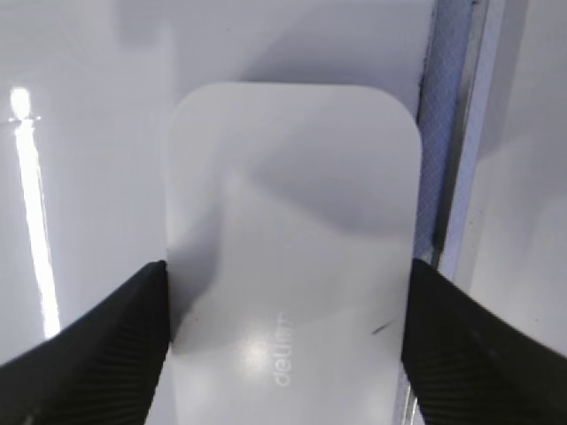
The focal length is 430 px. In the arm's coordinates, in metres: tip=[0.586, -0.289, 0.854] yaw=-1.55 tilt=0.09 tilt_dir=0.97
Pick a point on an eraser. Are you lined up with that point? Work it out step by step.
Eraser: at (292, 222)
Going straight down, the gripper lands at: (281, 287)
Error right in the image ≈ 0.003 m
Error up in the image ≈ 0.024 m
Image right, in the arm's axes = (cos(yaw), sin(yaw)) = (cos(-1.55), sin(-1.55)) = (0.021, -1.000)
Image up, in the arm's axes = (-sin(yaw), cos(yaw)) = (1.000, 0.021)
Move = error right × image right + error up × image up = 0.003 × (0.021, -1.000) + 0.024 × (1.000, 0.021) = (0.024, -0.002) m
Target = tip + move = (0.586, -0.289) + (0.024, -0.002) = (0.610, -0.291) m
Distance to move = √(0.024² + (-0.002)²) = 0.024 m
Lined up (within 0.02 m)? 0.024 ≥ 0.02, so no
